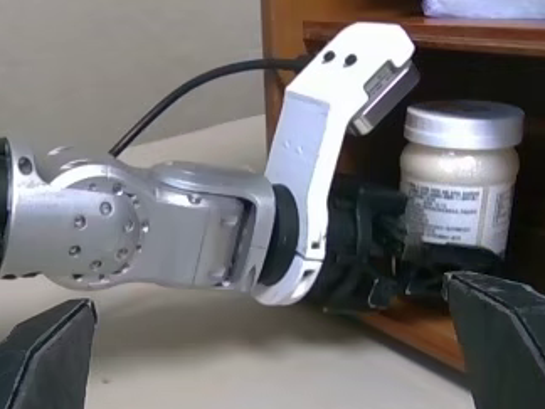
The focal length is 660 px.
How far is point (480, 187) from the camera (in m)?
0.286
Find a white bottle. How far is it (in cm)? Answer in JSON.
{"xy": [458, 160], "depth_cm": 28.4}
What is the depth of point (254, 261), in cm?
27.5
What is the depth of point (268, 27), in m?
0.344
